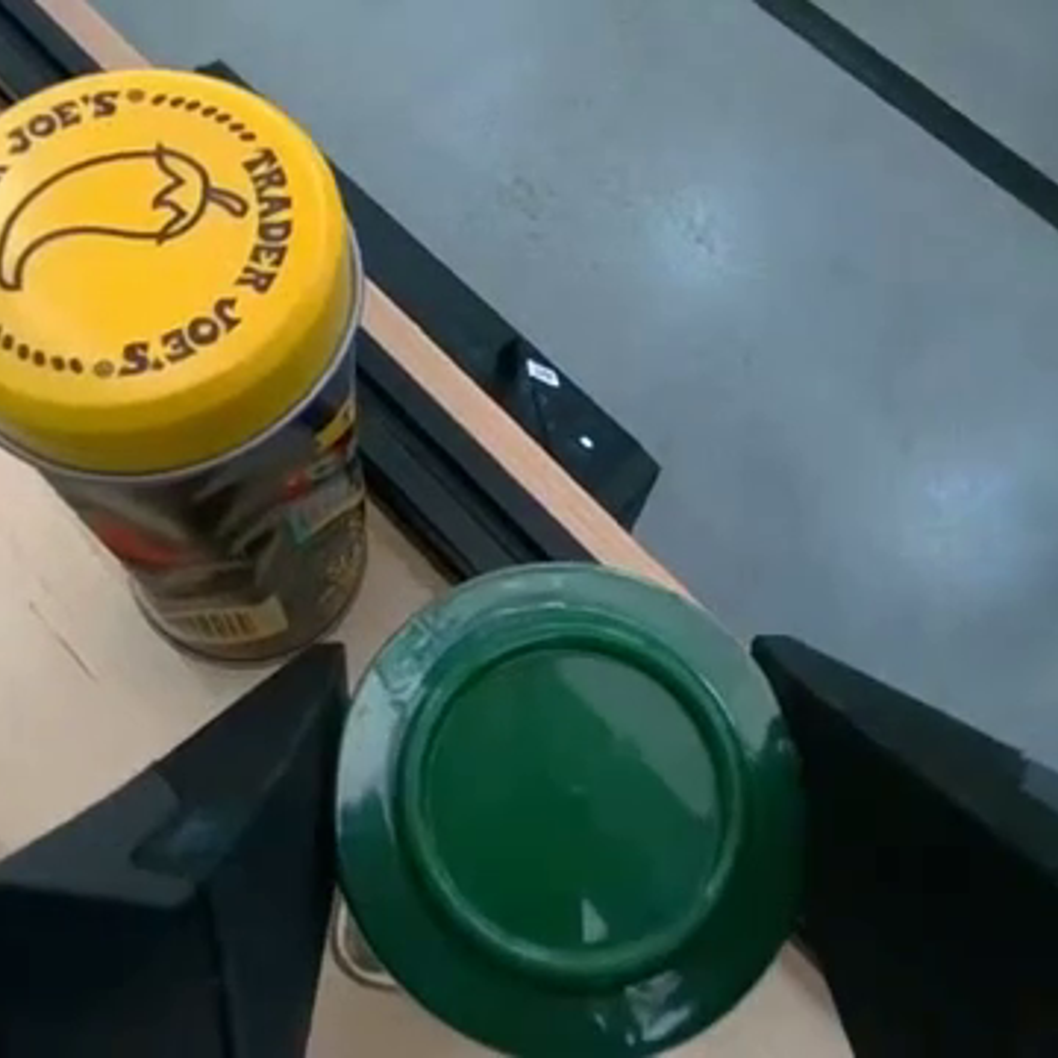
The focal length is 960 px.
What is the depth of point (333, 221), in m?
0.106
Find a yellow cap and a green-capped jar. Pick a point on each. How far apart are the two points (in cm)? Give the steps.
Yellow cap: at (136, 248), depth ≈ 10.4 cm
Green-capped jar: at (565, 797), depth ≈ 8.6 cm
Offset in the image plane ≈ 7.0 cm
Depth offset = 10.4 - 8.6 = 1.8 cm
Straight-line distance = √(offset in the image plane² + depth offset²) = √(7.0² + 1.8²) = 7.2 cm
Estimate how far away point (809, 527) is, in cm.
117.3
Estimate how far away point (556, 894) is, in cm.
8.3
